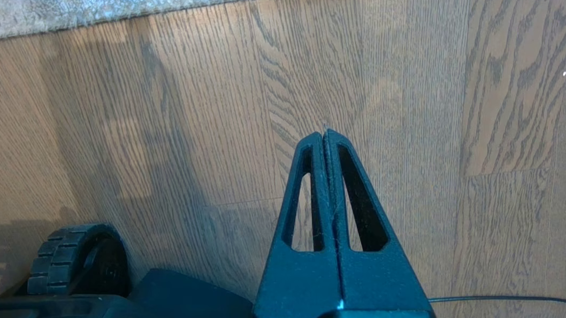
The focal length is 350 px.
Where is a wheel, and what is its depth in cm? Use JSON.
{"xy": [78, 266], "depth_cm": 43.8}
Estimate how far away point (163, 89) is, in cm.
44.4
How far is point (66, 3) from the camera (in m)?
0.393
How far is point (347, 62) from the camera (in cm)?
42.2
